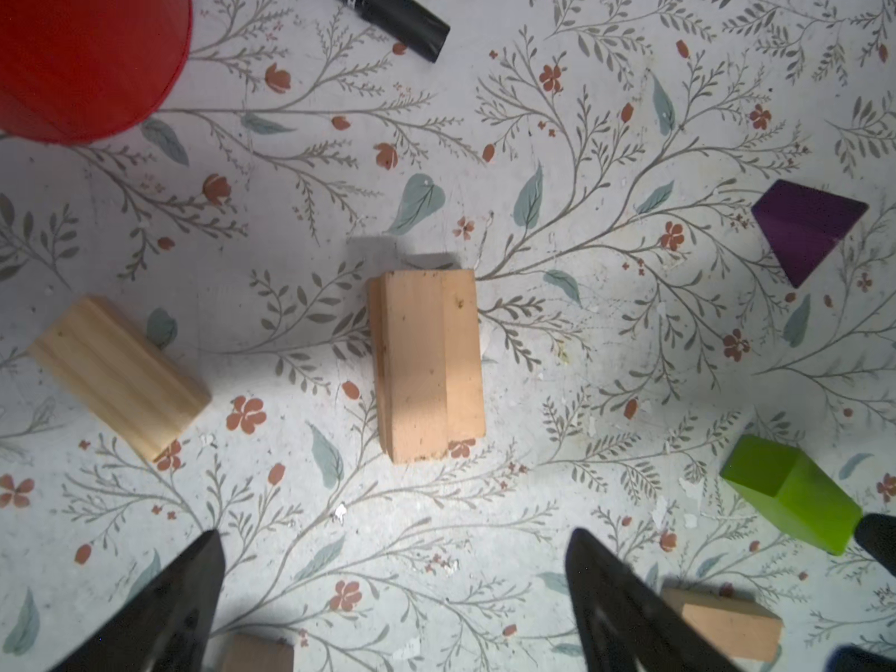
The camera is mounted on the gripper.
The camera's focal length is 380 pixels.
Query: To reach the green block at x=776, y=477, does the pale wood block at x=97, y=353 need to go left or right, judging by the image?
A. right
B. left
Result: A
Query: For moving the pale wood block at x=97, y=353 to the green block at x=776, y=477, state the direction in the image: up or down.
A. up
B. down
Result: B
